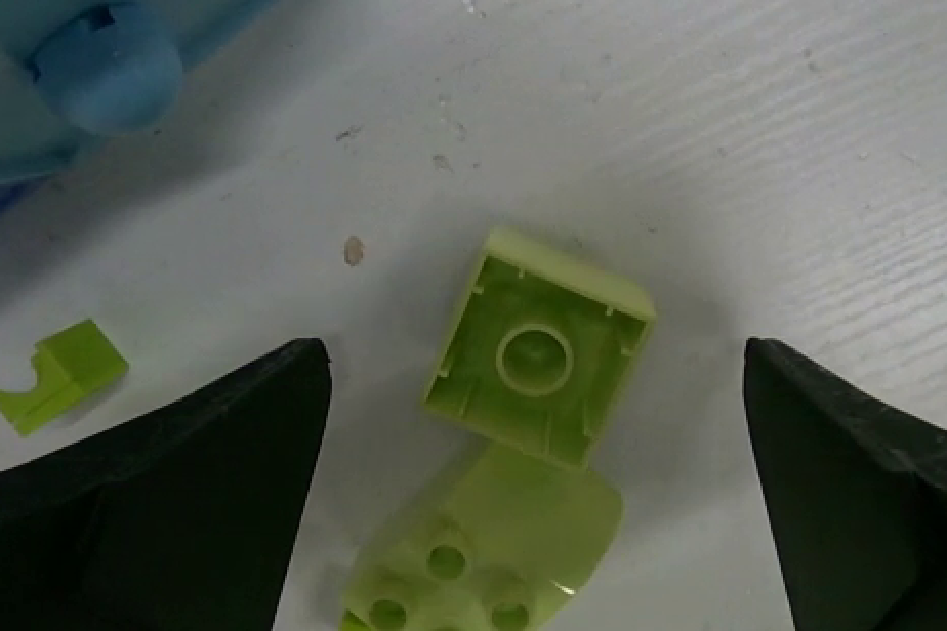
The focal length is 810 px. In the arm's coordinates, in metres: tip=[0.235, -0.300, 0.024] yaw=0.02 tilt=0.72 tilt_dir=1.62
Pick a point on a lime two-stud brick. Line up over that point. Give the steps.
Lime two-stud brick: pixel (548, 334)
Going straight down, the gripper lands at: (529, 356)
Gap right in the image ≈ 0.003 m
Gap up in the image ≈ 0.008 m
Image right, in the arm's axes = (cos(yaw), sin(yaw)) = (cos(0.02), sin(0.02)) = (1.000, 0.020)
Image up, in the arm's axes = (-sin(yaw), cos(yaw)) = (-0.020, 1.000)
Move = gap right × image right + gap up × image up = 0.003 × (1.000, 0.020) + 0.008 × (-0.020, 1.000) = (0.003, 0.008) m
New position = tip + move = (0.235, -0.300) + (0.003, 0.008) = (0.238, -0.292) m
Length of the move = √(0.003² + 0.008²) = 0.009 m
Lined up to begin with (within 0.02 m)? 0.009 < 0.02, so yes
